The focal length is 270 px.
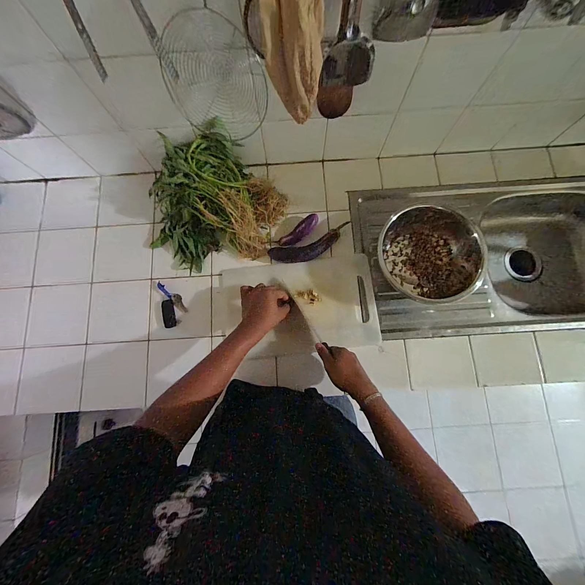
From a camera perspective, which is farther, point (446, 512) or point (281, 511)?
point (281, 511)

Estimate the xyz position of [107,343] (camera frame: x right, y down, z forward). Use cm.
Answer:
(-45.1, 12.4, 65.9)

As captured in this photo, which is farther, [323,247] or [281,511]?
[323,247]

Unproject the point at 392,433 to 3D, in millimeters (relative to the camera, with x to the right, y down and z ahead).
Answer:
(172, 243, 464)

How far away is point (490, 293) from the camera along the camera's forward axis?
2.226 ft

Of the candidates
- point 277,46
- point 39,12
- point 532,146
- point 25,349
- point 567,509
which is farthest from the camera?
point 567,509

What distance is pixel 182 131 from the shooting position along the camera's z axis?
0.64m

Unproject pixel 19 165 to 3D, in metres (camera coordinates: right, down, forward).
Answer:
(-0.715, -0.332, 0.708)

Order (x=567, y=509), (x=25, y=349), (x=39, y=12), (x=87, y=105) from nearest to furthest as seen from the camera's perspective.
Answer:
1. (x=39, y=12)
2. (x=87, y=105)
3. (x=25, y=349)
4. (x=567, y=509)

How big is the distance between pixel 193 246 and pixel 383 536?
671 millimetres

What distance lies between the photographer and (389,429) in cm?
46.9

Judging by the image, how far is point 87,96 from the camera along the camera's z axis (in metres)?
0.54

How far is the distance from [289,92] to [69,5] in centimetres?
30.4

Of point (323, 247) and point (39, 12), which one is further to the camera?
point (323, 247)

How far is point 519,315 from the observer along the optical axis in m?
0.67

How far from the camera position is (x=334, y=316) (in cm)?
66.0

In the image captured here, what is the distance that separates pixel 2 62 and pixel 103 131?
165 mm

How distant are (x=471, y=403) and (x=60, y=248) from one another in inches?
74.95

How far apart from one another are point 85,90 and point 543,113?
105.2 centimetres

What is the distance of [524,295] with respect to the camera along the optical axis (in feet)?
2.72

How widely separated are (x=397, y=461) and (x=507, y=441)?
152.1cm

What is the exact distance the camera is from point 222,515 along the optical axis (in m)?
0.41

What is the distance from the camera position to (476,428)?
1.44 metres
